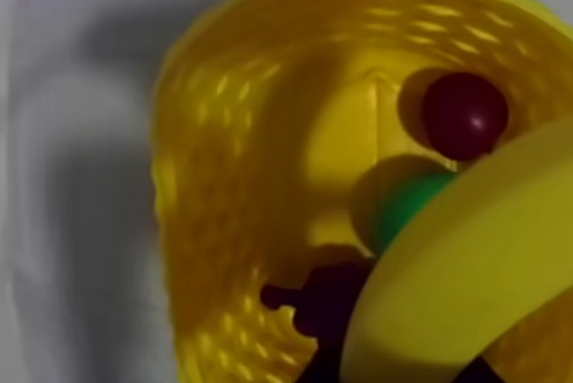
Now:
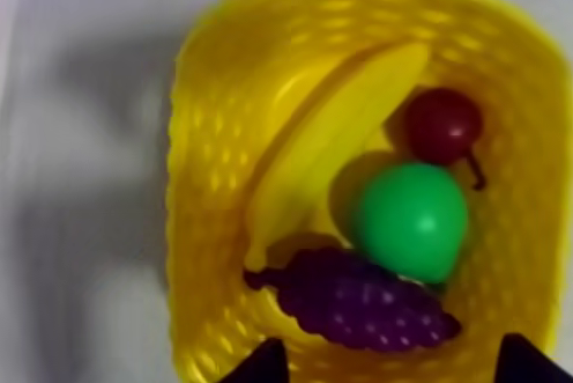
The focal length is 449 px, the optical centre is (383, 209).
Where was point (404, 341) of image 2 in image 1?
moved
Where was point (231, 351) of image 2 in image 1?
[250, 378]
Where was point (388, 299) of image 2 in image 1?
moved
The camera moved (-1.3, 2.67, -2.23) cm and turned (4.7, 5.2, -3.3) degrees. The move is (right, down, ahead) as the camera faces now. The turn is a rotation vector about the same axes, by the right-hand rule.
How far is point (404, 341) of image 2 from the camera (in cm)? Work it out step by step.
Same point in image 1: it moved, so can't triangulate
Depth ≈ 24.7 cm
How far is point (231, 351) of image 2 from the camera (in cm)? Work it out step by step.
Same point in image 1: (250, 378)
Lens distortion: too large to triangulate
Depth ≈ 22.9 cm
